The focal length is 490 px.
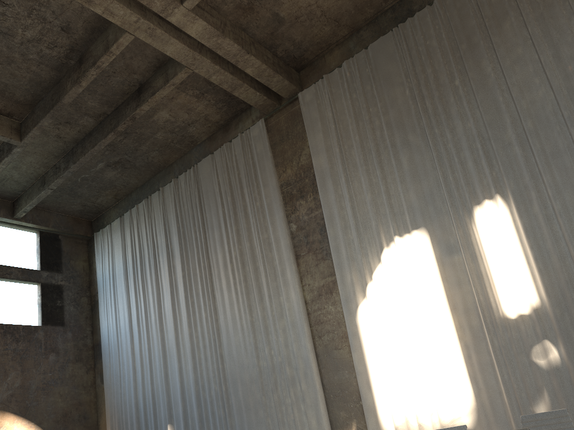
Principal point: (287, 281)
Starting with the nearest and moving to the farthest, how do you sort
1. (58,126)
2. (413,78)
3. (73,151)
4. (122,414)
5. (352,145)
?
1. (413,78)
2. (352,145)
3. (58,126)
4. (73,151)
5. (122,414)

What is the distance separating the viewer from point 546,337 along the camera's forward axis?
297 inches

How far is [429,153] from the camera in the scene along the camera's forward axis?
922 cm

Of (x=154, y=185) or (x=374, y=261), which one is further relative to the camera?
(x=154, y=185)

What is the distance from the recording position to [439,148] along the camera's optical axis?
912 centimetres

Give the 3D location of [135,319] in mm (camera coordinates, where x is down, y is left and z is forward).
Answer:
(1113, 4370, 14249)

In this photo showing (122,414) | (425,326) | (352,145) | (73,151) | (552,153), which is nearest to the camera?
(552,153)

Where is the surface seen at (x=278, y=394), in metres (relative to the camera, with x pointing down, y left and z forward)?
(2.45, 0.19, 10.67)

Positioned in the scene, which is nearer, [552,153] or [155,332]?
[552,153]

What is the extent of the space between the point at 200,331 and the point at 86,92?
20.3 ft

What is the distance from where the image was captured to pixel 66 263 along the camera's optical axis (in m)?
16.0

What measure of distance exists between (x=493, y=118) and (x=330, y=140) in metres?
3.44

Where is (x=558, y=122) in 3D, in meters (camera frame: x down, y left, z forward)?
(-2.53, -4.33, 7.85)

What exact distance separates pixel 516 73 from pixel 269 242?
594 centimetres

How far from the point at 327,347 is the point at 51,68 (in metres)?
8.23

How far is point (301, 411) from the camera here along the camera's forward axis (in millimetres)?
10289

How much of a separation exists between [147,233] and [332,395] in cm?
774

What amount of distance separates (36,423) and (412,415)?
10581 millimetres

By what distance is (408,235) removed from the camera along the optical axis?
9.25 m

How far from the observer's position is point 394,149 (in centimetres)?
967

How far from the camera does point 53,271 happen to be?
1559cm

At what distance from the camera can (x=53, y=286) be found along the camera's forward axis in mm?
15432

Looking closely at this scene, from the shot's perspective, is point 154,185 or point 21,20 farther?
point 154,185
